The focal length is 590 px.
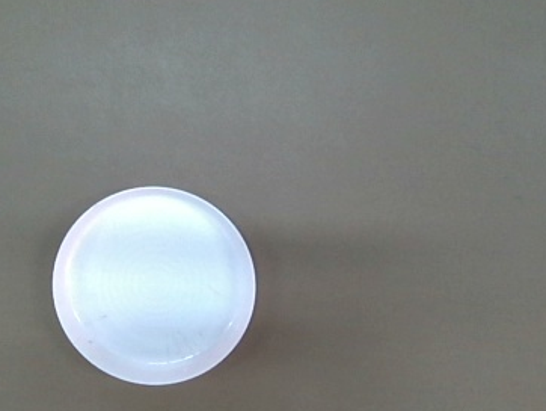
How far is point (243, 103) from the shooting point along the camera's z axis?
537 millimetres

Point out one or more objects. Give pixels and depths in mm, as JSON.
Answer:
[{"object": "pale pink plate", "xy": [156, 283], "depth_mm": 529}]

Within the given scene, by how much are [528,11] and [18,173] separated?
1.576 feet

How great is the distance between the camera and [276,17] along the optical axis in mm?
535

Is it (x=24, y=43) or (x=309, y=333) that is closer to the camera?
(x=24, y=43)

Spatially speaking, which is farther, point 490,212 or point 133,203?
point 490,212

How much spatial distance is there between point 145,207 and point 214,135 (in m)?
0.091

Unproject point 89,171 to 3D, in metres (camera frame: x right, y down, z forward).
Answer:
(-0.168, -0.031, 0.523)

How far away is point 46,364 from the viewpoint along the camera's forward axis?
1.740ft

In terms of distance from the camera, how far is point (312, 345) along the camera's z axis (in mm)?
562

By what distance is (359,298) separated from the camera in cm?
56.4

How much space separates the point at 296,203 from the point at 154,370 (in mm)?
205

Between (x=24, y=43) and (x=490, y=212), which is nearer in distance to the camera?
(x=24, y=43)

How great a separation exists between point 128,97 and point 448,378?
40.5 cm

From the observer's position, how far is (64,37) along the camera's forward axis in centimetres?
51.2

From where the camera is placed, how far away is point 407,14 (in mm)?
550

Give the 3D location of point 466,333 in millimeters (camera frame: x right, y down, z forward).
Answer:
(185, 124, 580)

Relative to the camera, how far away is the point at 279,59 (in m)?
0.538
